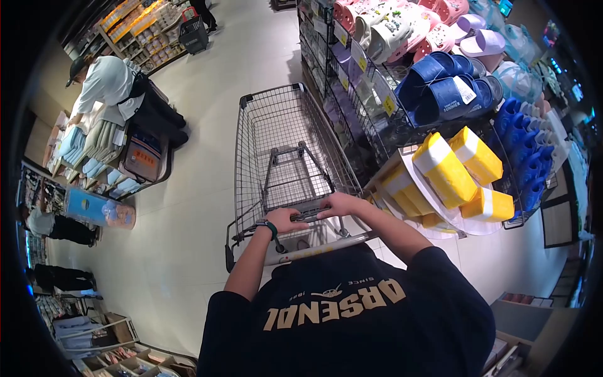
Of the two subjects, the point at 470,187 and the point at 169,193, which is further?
the point at 169,193

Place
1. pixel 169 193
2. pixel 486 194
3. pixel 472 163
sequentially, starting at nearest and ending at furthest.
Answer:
1. pixel 486 194
2. pixel 472 163
3. pixel 169 193

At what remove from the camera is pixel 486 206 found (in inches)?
14.94

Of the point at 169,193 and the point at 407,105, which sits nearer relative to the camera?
the point at 407,105

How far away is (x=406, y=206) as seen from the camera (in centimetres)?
72.6

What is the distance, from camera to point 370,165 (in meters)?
1.093

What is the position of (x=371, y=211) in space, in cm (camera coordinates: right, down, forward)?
(15.8, 5.6, 47.3)

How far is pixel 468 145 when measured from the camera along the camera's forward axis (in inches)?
17.07

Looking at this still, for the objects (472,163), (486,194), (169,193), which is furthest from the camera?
(169,193)

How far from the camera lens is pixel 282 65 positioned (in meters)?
1.856

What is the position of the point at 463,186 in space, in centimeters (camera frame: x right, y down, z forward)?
(42.7, -0.9, 40.9)

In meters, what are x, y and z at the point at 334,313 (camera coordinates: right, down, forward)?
(0.035, 0.171, 0.227)

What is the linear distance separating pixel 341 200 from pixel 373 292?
336mm

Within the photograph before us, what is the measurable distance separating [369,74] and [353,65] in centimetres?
23.3

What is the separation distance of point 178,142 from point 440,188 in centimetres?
211.6

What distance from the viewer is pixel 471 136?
43.3 cm

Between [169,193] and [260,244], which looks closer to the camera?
[260,244]

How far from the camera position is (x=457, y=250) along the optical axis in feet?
4.309

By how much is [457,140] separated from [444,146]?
12.3cm

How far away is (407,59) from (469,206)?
71.6cm

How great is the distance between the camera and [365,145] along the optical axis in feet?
3.617

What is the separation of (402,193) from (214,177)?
158.5 centimetres

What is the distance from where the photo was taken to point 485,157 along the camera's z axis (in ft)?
1.368
